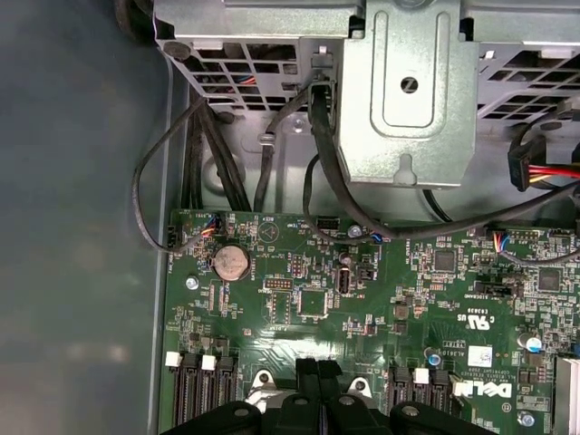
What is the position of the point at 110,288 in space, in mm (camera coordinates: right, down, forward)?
(-81, 30, 162)

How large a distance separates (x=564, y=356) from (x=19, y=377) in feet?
0.837

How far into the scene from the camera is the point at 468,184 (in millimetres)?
218

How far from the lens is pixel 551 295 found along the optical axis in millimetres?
200

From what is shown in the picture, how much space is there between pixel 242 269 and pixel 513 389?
167mm

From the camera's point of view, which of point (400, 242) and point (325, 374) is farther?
point (400, 242)

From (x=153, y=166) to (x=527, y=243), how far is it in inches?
8.43

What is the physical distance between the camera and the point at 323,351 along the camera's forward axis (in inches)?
8.18

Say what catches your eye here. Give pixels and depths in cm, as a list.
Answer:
- small white barcode sticker (478, 356): 20.2 cm
- green motherboard (273, 299): 21.1 cm

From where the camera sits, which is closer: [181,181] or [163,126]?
[163,126]

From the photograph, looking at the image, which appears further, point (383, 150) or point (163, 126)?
point (163, 126)

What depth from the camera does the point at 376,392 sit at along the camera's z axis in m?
0.205

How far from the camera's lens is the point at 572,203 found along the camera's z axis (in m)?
0.214

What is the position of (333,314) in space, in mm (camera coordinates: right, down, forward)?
(26, 53, 208)

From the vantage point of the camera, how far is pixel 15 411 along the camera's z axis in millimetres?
112

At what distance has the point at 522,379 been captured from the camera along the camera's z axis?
0.651 ft

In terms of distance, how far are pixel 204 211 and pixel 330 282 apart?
3.36 inches

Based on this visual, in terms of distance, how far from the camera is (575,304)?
199 millimetres
